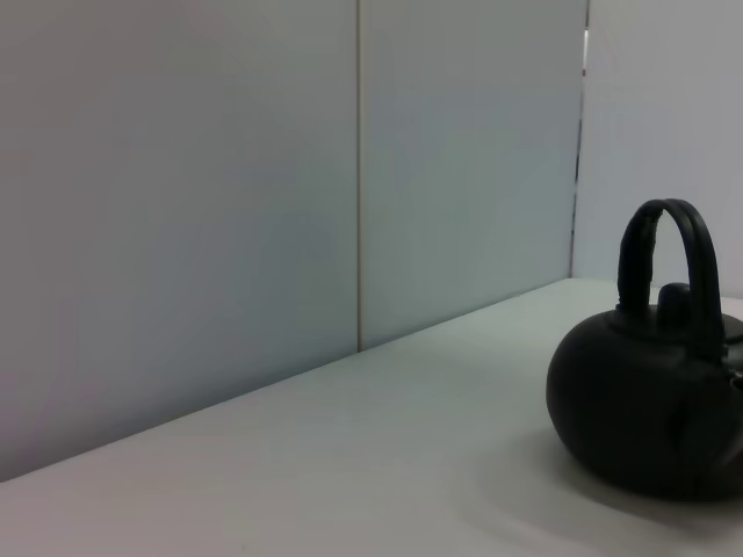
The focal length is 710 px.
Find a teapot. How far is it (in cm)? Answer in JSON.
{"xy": [646, 377], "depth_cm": 35.6}
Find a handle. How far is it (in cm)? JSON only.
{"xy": [639, 243], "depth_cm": 42.6}
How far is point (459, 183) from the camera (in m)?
0.70
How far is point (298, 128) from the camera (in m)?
0.54
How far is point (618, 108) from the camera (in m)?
0.84
